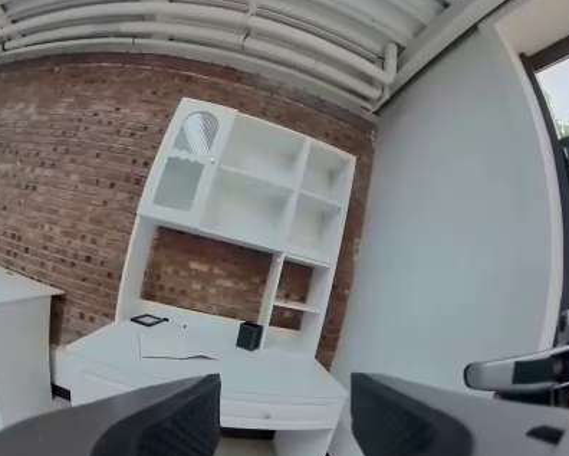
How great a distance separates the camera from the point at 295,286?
1.345 meters

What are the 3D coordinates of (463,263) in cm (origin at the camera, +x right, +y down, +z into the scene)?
(76.2, 12.4, 75.9)

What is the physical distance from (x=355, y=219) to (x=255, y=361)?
46.29 inches

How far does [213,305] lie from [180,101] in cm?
140.7

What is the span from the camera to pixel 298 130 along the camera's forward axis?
157.1 centimetres

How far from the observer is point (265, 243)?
1052mm

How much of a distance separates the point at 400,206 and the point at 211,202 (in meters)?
1.093

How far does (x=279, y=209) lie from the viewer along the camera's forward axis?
134.1cm

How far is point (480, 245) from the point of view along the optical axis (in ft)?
2.326

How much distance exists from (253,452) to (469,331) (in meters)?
1.413

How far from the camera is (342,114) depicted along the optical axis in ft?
5.589

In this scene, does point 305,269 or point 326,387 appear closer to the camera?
point 326,387

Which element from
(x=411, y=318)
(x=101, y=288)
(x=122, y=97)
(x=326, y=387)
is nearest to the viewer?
(x=326, y=387)

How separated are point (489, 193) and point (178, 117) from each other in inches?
58.50

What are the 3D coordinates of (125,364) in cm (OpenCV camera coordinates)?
(-51.0, 40.6, 51.1)

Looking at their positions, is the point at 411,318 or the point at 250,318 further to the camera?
the point at 250,318

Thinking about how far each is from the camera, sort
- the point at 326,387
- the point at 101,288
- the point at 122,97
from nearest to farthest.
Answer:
the point at 326,387 → the point at 101,288 → the point at 122,97

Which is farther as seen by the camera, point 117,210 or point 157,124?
point 157,124

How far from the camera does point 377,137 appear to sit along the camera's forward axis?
174.3cm

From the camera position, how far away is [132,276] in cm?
94.6

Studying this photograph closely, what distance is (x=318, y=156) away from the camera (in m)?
1.308

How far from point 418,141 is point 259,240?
1.177 m

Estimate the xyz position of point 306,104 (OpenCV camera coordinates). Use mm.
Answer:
(166, -974, 1639)
